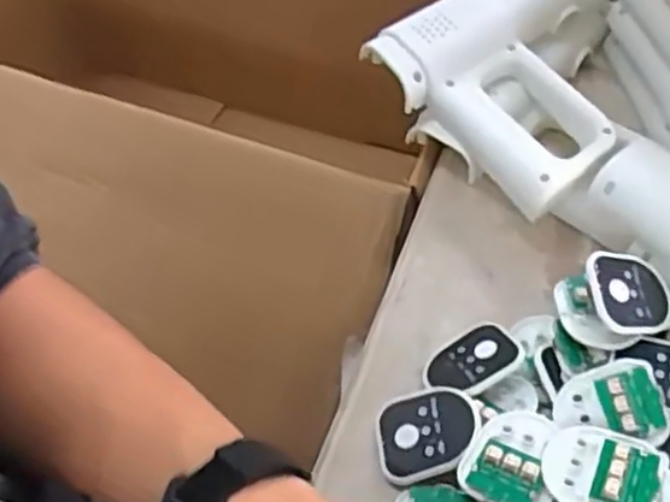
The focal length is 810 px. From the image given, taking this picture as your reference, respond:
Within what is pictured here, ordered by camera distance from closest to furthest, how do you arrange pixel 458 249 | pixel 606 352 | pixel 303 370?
1. pixel 606 352
2. pixel 458 249
3. pixel 303 370

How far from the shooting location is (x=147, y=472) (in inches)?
15.14

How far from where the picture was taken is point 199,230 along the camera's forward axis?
2.001 ft

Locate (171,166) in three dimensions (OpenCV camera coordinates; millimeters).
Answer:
(-114, -60, 609)

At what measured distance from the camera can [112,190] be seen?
62.7 centimetres

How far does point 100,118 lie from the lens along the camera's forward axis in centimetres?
62.0

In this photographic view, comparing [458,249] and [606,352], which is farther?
[458,249]

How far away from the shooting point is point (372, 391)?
18.27 inches

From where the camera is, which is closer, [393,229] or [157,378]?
[157,378]

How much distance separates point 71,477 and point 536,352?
0.26 metres

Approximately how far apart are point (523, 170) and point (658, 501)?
0.23 meters

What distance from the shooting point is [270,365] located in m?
0.61

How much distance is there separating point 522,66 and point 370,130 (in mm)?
639

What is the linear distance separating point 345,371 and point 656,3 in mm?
338

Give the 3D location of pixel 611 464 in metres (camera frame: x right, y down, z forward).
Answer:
(0.135, 0.104, 0.374)

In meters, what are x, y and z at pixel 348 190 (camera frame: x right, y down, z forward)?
(0.011, -0.041, 0.558)

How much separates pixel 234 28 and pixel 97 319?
888 millimetres

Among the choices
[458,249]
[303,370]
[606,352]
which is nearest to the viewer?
[606,352]

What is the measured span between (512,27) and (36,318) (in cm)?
36.3

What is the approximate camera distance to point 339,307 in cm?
58.1

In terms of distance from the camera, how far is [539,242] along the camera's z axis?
52.7cm

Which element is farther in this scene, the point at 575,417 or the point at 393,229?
the point at 393,229

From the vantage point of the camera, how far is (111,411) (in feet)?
1.29
